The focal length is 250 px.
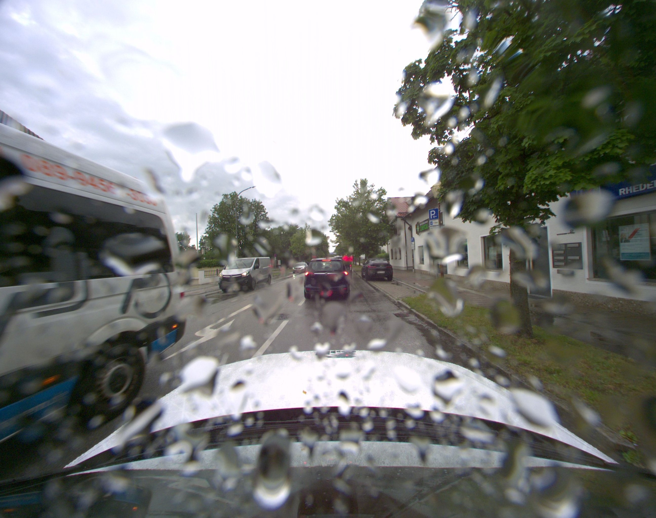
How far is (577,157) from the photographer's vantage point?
9.16 ft

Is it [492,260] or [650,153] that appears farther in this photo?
[492,260]

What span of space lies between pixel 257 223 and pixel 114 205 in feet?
109

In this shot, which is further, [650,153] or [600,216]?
[600,216]

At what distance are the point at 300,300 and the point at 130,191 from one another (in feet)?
22.6

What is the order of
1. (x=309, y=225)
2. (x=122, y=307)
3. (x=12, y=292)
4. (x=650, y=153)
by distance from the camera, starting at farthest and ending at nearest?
(x=309, y=225)
(x=650, y=153)
(x=122, y=307)
(x=12, y=292)

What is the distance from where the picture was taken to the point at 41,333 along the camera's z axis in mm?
1853

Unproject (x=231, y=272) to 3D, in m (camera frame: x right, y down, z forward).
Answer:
(-5.87, 0.83, 14.25)

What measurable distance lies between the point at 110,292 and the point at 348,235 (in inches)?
1167

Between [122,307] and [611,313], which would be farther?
[611,313]

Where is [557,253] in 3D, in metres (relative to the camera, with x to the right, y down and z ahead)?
(7.05, -0.13, 7.69)

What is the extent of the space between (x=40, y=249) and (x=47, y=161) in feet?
2.65

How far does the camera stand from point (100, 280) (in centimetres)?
233

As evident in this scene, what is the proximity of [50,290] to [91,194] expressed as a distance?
100 centimetres

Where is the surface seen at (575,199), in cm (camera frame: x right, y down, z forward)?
(677, -160, 685)

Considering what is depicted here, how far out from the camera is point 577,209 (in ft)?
22.9

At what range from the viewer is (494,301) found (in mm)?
11037

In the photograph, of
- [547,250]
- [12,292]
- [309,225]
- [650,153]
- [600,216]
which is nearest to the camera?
[12,292]

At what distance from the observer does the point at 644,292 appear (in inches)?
217

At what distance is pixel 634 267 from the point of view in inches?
288

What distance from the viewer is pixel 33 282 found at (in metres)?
1.84

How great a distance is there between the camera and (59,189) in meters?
2.11

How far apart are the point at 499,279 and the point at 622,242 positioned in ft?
15.5
